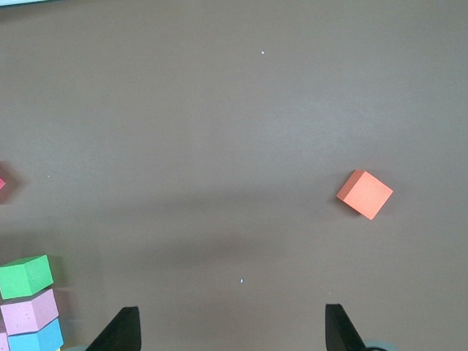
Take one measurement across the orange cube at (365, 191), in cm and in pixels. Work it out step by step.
Actual size ≈ 6.2 cm
Edges: (353, 208), (376, 178)
Size in pixels = √((376 - 353)² + (208 - 178)²) = 38 px
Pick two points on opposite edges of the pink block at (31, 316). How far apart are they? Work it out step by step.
Actual size ≈ 6.5 cm
Edges: (26, 298), (35, 330)
Size in pixels = √((35 - 26)² + (330 - 298)²) = 33 px
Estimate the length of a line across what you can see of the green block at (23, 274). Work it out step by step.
Actual size ≈ 7.1 cm
Edges: (20, 259), (29, 295)
Size in pixels = √((29 - 20)² + (295 - 259)²) = 37 px
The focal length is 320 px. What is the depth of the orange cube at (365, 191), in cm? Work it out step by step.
Distance from the camera = focal length · actual size / size in pixels = 320 · 6.2 / 38 = 52.2 cm
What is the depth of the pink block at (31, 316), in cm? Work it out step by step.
Distance from the camera = focal length · actual size / size in pixels = 320 · 6.5 / 33 = 63.0 cm
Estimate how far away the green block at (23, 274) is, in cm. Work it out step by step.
Distance from the camera = focal length · actual size / size in pixels = 320 · 7.1 / 37 = 61.4 cm
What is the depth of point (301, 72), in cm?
56.5
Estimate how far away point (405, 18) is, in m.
0.543
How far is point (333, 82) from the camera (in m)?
0.564
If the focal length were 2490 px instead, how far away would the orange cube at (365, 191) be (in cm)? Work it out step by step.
Distance from the camera = focal length · actual size / size in pixels = 2490 · 6.2 / 38 = 406.3 cm
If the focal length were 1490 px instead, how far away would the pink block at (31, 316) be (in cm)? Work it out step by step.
Distance from the camera = focal length · actual size / size in pixels = 1490 · 6.5 / 33 = 293.5 cm
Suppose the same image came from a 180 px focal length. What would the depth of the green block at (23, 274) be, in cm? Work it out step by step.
Distance from the camera = focal length · actual size / size in pixels = 180 · 7.1 / 37 = 34.5 cm
